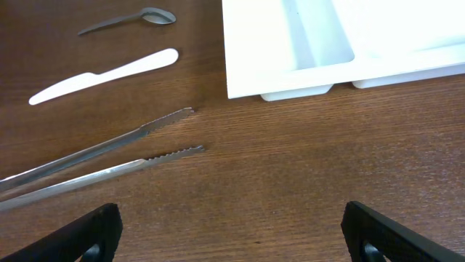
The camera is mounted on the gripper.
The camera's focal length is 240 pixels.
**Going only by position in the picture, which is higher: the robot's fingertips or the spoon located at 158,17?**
The spoon located at 158,17.

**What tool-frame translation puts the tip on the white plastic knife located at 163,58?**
Left: 3 in, up: 1 in, forward: 8 in.

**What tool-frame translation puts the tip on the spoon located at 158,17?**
Left: 4 in, up: 3 in, forward: 10 in.

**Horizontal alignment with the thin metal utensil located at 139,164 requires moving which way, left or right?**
Left.

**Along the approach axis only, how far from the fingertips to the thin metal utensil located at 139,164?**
Around 4 in.

